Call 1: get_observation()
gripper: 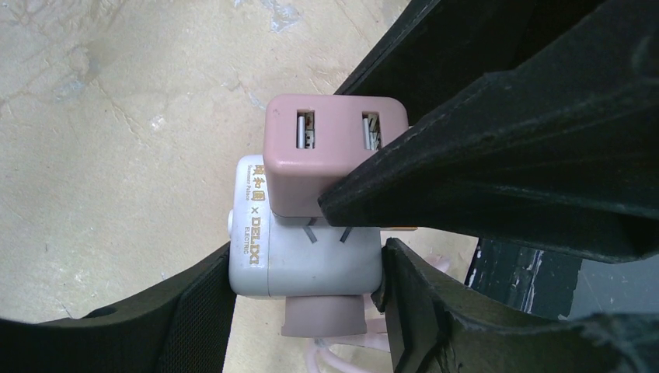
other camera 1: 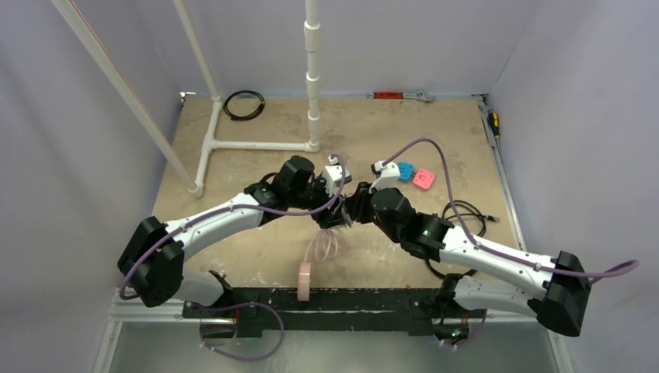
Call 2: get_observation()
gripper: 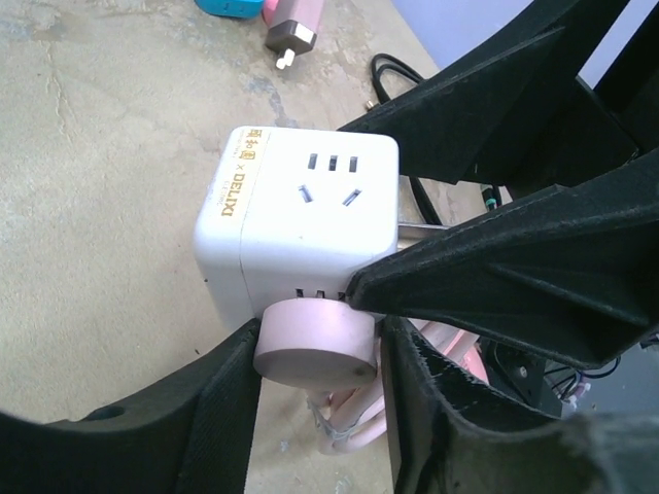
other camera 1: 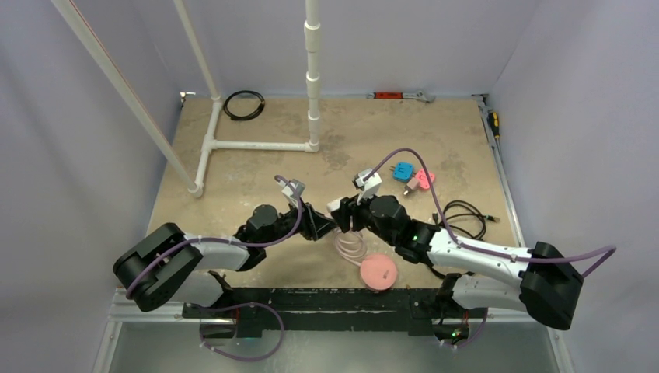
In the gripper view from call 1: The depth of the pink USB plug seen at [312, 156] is 9 centimeters.
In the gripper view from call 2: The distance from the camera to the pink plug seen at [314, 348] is 12 centimeters.
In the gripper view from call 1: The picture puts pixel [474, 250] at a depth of 31 centimeters.
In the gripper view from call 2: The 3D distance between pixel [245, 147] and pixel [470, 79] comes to 8 centimeters.
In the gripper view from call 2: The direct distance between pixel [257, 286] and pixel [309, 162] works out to 4 centimeters.
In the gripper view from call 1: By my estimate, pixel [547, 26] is 8 centimeters from the camera.
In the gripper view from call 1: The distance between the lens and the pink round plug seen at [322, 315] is 12 centimeters.
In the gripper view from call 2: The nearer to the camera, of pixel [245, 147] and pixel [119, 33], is pixel [245, 147].
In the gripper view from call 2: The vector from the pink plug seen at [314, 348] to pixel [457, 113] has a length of 9 centimeters.
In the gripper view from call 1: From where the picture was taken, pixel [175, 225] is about 25 centimeters away.
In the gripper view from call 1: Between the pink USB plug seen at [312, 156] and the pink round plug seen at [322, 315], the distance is 7 centimeters.
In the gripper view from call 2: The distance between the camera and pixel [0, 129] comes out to 21 centimeters.
